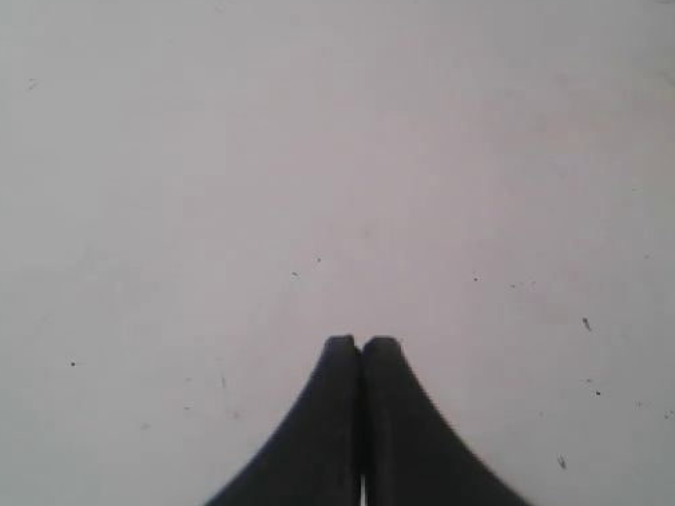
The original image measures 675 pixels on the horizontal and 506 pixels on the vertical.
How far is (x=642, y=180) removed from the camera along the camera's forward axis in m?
0.400

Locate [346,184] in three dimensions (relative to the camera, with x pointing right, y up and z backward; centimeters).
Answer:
(0.6, 4.0, -38.6)

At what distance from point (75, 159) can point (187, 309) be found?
5.75 inches

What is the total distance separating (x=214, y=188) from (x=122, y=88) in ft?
0.453

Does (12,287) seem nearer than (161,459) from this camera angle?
No

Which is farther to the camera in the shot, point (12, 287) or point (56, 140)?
point (56, 140)

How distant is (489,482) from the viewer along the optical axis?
75 mm

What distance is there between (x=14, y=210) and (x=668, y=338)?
0.338m

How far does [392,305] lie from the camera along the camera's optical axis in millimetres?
317

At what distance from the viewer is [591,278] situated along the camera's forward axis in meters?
0.335

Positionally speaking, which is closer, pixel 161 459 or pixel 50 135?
pixel 161 459

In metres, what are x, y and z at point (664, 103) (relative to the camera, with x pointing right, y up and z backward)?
(0.238, 0.109, -0.471)

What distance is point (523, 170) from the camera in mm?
404

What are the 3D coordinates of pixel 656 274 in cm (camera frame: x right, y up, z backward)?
(16.5, -1.1, -34.0)

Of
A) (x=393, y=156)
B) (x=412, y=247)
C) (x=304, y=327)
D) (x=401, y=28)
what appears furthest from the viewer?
(x=401, y=28)

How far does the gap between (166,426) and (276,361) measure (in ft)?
0.169

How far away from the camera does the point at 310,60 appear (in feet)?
1.645

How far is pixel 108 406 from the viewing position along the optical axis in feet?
0.895

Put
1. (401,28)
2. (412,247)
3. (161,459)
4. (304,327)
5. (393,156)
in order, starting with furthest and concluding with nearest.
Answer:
(401,28)
(393,156)
(412,247)
(304,327)
(161,459)

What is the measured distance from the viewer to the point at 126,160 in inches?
15.65

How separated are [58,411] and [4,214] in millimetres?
139

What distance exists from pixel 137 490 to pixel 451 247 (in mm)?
189

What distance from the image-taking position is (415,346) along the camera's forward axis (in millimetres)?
299
